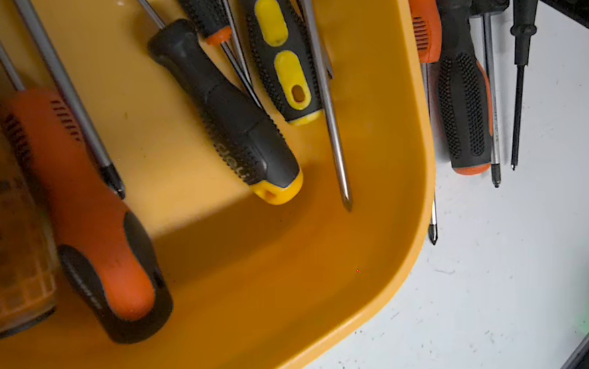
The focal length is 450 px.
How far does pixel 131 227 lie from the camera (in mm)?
159

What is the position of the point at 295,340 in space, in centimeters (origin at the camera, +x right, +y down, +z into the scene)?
(0.2, 4.7, 14.8)

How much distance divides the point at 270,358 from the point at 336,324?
23mm

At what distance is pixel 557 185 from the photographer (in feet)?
1.053

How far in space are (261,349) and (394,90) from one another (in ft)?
0.319

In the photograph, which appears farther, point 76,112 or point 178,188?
point 178,188

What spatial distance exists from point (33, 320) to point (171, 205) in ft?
0.188

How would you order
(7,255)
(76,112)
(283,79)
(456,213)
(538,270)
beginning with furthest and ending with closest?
(538,270), (456,213), (283,79), (76,112), (7,255)

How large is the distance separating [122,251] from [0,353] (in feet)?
0.132

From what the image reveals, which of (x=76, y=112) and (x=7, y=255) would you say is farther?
(x=76, y=112)

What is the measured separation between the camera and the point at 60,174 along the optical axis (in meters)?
0.153

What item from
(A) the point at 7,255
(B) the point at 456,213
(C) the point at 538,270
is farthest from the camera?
(C) the point at 538,270

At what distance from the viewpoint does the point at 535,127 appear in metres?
0.304

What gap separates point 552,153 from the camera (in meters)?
0.317

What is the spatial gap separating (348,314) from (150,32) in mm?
122

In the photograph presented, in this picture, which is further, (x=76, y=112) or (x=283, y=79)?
(x=283, y=79)

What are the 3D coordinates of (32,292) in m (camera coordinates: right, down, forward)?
(-0.074, 0.029, 0.144)

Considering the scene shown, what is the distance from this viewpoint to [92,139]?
0.540 feet

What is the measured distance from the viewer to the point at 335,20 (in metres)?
0.176

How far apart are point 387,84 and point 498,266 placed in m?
0.184

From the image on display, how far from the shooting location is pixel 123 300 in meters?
0.154

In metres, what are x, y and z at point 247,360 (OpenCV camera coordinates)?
(-0.013, 0.051, 0.146)

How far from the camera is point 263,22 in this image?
0.180m
